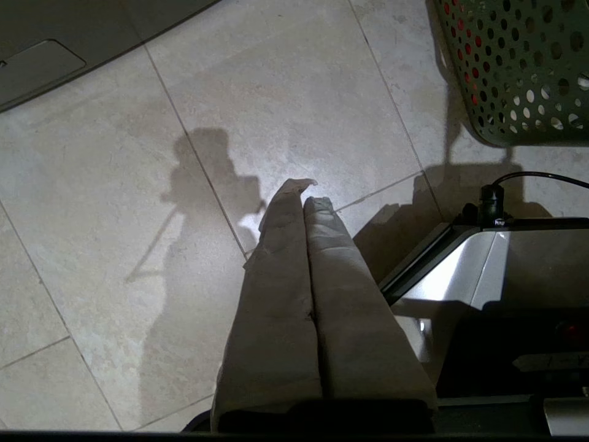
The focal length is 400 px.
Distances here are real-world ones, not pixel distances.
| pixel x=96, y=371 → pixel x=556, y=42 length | 883 mm |
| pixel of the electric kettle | not in frame |
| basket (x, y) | x=535, y=74 |
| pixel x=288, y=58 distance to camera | 705 mm |
